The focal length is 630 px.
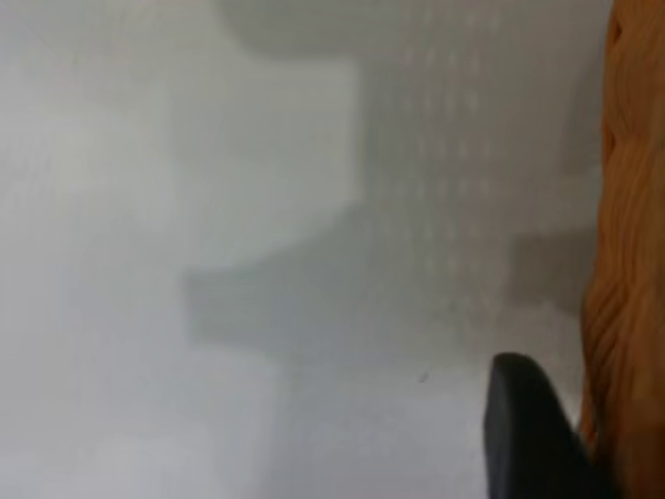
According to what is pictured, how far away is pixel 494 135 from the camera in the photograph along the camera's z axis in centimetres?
16.1

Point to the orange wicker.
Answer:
(629, 270)

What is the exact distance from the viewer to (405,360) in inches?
7.12

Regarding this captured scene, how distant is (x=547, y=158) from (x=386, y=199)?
42 mm

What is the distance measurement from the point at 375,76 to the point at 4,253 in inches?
4.34

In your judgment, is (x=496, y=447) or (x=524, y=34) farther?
(x=524, y=34)

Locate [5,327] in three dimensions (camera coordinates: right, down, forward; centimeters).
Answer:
(-9.4, 2.0, 18.1)

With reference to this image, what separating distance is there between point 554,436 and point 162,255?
11.5cm

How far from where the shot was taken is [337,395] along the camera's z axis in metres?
0.185

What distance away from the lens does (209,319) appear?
0.587 ft

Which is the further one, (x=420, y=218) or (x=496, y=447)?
(x=420, y=218)

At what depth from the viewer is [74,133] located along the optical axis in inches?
6.46

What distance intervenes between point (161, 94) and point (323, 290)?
0.066m

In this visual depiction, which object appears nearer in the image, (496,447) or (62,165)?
(496,447)

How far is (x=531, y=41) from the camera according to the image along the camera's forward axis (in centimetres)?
15.4

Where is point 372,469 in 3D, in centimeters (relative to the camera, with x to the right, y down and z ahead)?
(1.0, 6.4, 19.2)

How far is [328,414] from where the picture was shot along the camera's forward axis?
187 millimetres

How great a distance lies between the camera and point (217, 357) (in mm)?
182
